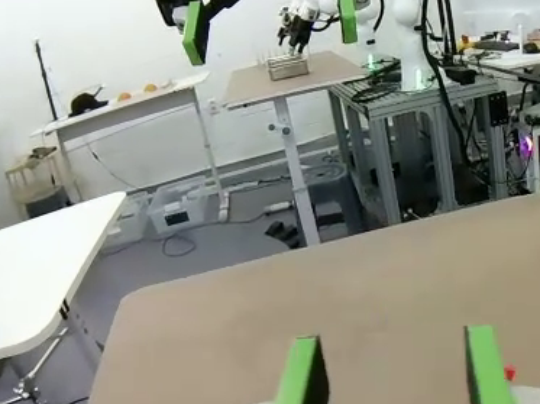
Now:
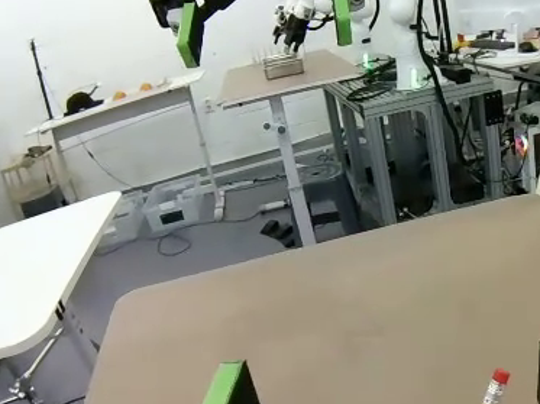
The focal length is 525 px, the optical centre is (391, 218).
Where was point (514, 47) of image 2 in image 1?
[519, 48]
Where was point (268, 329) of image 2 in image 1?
[273, 328]
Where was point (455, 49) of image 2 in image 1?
[459, 51]
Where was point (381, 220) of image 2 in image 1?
[385, 221]
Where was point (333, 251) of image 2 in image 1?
[339, 250]
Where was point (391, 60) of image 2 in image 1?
[396, 61]
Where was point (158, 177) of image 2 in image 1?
[163, 178]
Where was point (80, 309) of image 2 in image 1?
[84, 309]
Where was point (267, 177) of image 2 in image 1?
[271, 178]
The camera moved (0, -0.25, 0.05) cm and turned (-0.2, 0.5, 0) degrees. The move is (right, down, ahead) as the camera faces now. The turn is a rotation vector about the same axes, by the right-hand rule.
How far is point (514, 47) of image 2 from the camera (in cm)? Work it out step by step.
Same point in image 1: (519, 48)
Lens distortion: too large to triangulate
Depth ≈ 238.7 cm
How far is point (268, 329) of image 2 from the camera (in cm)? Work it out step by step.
Same point in image 1: (273, 328)
Lens distortion: small
Without the rotation = (273, 328) rotated by (0.2, -0.5, 0) degrees = (268, 326)
Parallax in y = 326 - 329 = -3 px, too small to triangulate
Depth ≈ 53.4 cm
